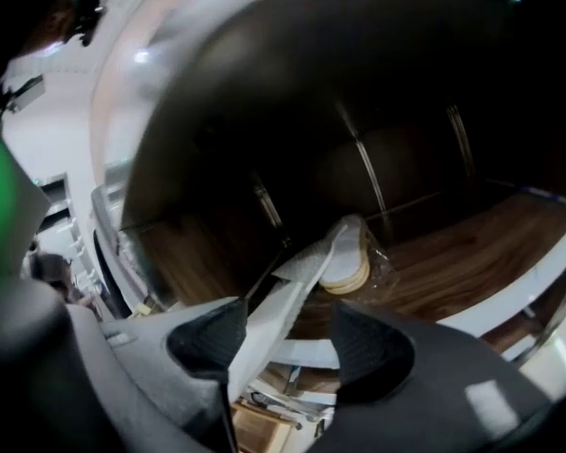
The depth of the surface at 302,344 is 14.3 cm.
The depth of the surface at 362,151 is 34.8 cm.
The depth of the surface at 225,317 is 6.5 cm.
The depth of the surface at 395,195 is 36.1 cm.
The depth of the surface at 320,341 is 13.5 cm.
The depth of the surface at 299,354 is 13.5 cm.
